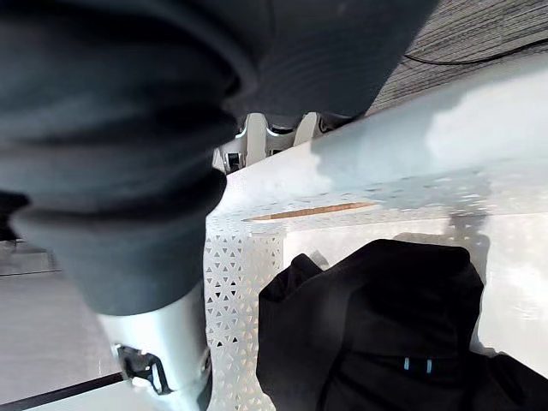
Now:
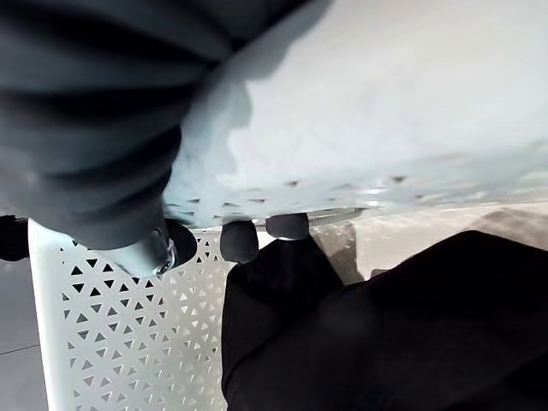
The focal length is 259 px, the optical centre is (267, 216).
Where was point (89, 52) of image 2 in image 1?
on the gripper
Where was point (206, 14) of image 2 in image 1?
on the gripper
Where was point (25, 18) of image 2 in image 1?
on the gripper
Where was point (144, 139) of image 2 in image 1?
on the gripper
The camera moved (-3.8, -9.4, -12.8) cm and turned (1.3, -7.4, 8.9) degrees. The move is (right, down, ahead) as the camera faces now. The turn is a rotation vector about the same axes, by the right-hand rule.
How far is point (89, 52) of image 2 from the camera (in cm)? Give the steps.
Same point in image 1: it moves with the camera, so can't triangulate
Depth by eye ~ 3.2 cm
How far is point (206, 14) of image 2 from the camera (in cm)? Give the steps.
Same point in image 1: it moves with the camera, so can't triangulate
Depth by eye ~ 3.5 cm
